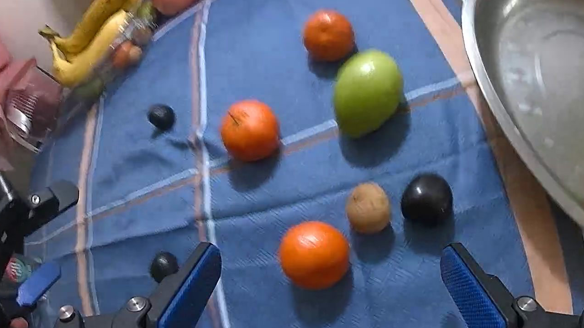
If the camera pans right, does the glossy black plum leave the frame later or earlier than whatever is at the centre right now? later
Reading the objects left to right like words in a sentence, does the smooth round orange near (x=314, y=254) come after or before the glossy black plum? before
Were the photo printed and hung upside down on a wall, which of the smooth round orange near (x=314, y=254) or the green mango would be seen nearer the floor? the green mango
